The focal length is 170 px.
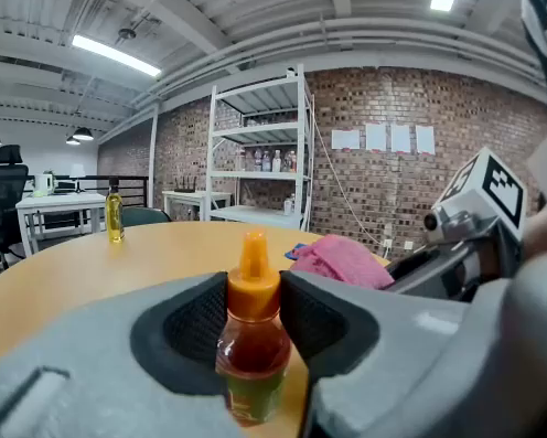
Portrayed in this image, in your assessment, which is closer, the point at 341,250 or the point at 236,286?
the point at 236,286

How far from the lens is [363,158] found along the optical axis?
63.51 inches

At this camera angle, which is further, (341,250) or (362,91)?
(362,91)

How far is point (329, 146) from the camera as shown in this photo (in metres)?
1.708

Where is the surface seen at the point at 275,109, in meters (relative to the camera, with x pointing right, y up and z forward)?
(0.047, 1.338, 1.784)

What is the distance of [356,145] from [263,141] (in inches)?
43.10

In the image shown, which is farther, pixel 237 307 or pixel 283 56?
pixel 283 56

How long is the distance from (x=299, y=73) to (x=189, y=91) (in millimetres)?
2365

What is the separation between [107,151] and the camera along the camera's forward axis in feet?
12.544

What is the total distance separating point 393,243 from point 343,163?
1023 millimetres

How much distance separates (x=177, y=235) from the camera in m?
0.550

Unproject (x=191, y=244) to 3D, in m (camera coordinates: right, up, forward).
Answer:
(-0.259, -0.087, 0.495)

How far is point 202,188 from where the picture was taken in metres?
2.463

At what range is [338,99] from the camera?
1.553 m

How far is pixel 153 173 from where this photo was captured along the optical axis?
289.8 centimetres

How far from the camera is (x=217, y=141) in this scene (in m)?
2.180

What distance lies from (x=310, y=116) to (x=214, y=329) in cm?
203.9

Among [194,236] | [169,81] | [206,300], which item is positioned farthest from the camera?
[169,81]

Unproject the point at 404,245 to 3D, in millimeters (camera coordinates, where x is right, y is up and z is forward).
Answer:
(1422, -327, 1624)

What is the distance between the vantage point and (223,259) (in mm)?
429

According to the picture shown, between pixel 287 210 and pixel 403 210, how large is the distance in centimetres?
124.2

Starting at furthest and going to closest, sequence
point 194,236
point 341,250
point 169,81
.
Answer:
1. point 169,81
2. point 194,236
3. point 341,250

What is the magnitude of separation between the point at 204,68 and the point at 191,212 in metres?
2.243
